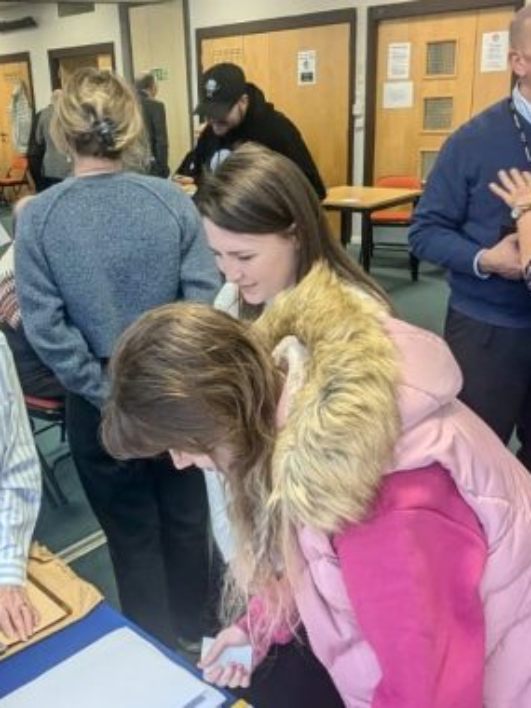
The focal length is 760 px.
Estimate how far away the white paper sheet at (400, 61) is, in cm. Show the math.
Edge pixels: (399, 42), (398, 80)
True size ≈ 32.1 cm
Size in the image = sqrt((399 - 398)^2 + (80 - 42)^2) = 38 px
Depth = focal length * true size / size in the image = 760 * 32.1 / 38 = 642.0 cm
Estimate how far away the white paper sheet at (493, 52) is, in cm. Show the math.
Edge pixels: (494, 31), (493, 72)
True size ≈ 31.8 cm
Size in the image = sqrt((494 - 493)^2 + (72 - 31)^2) = 41 px
Depth = focal length * true size / size in the image = 760 * 31.8 / 41 = 589.5 cm
